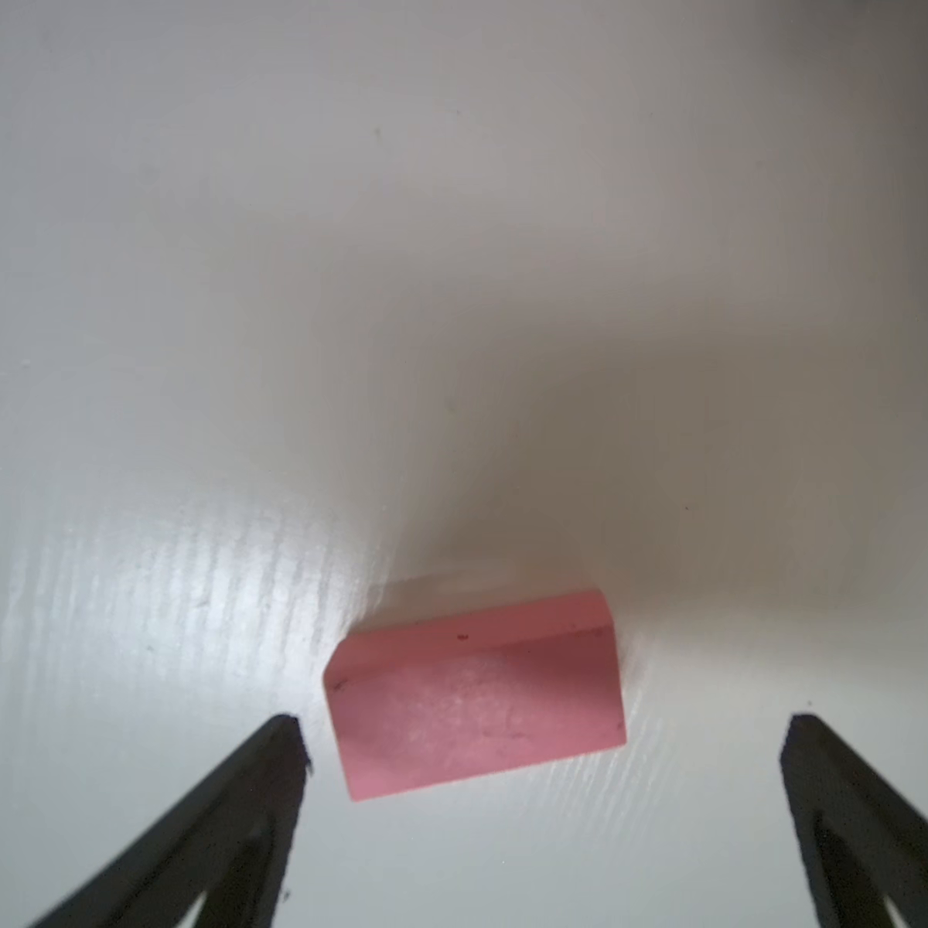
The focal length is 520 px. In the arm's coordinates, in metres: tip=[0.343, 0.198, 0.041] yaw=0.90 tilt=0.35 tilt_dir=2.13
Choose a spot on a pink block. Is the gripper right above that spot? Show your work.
Pink block: pixel (475, 695)
Going straight down, the gripper lands at: (527, 712)
Gap right in the picture ≈ -0.011 m
Gap up in the picture ≈ 0.004 m
Picture right, in the arm's axes = (cos(yaw), sin(yaw)) = (cos(0.90), sin(0.90)) = (0.622, 0.783)
Picture up, in the arm's axes = (-sin(yaw), cos(yaw)) = (-0.783, 0.622)
Move = gap right × picture right + gap up × picture up = -0.011 × (0.622, 0.783) + 0.004 × (-0.783, 0.622) = (-0.010, -0.006) m
Goal = tip + move = (0.343, 0.198) + (-0.010, -0.006) = (0.333, 0.192) m
Distance to move = √((-0.010)² + (-0.006)²) = 0.012 m
Lined up (within 0.02 m)? 0.012 < 0.02, so yes
